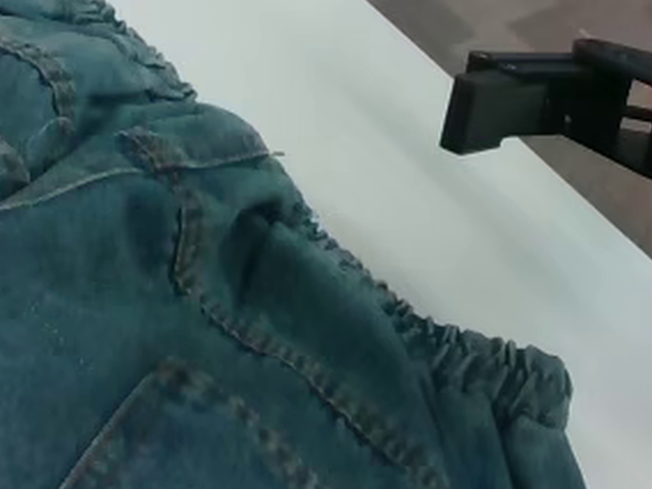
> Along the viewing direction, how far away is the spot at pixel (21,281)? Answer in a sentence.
Relative to the camera, the spot at pixel (21,281) sits at a depth of 0.343m.
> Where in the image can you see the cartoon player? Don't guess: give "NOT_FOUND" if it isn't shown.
NOT_FOUND
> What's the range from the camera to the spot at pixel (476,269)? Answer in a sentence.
From the lens, the spot at pixel (476,269) is about 0.587m away.
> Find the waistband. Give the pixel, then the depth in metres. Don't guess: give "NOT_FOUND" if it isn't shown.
(356,336), 0.434m
